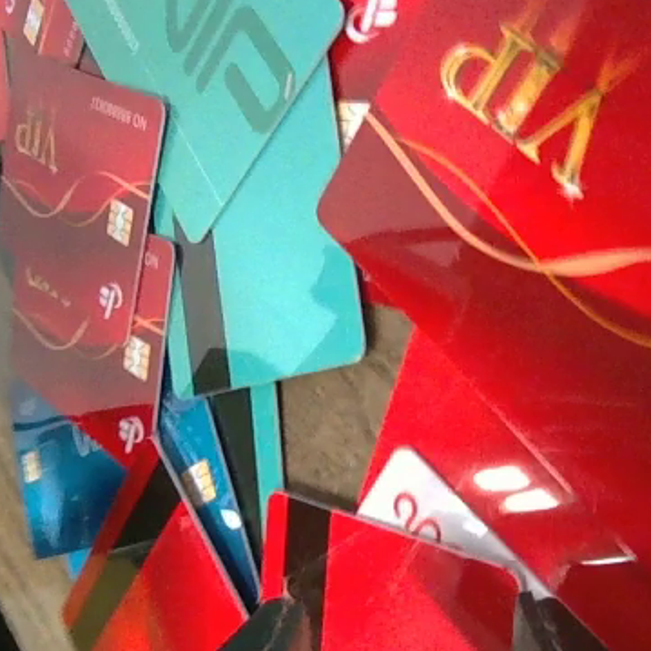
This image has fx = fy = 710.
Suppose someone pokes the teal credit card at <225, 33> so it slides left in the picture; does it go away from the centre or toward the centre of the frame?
away from the centre
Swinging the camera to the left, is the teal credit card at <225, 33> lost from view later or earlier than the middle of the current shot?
later
